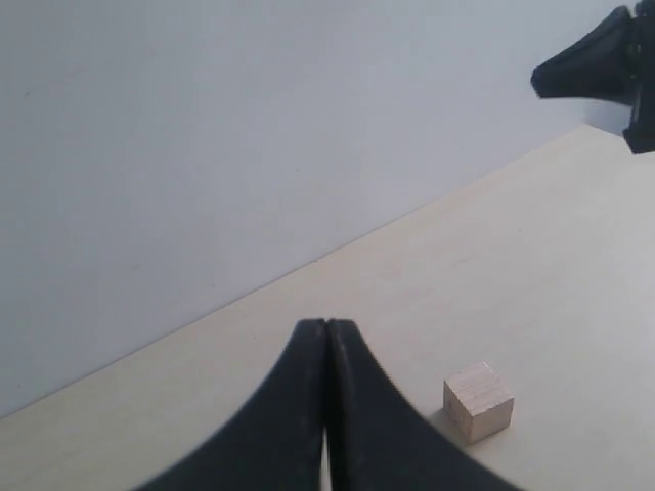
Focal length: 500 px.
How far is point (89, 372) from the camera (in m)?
0.650
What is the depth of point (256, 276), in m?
0.728
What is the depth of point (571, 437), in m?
0.516
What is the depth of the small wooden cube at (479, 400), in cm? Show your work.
Real size ≈ 6.7 cm
Opposite edges: (451, 416), (507, 386)
Size in the image = √((507 - 451)² + (416 - 386)²) = 64 px
Distance = focal length × real size / size in the image = 500 × 6.7 / 64 = 52.3 cm
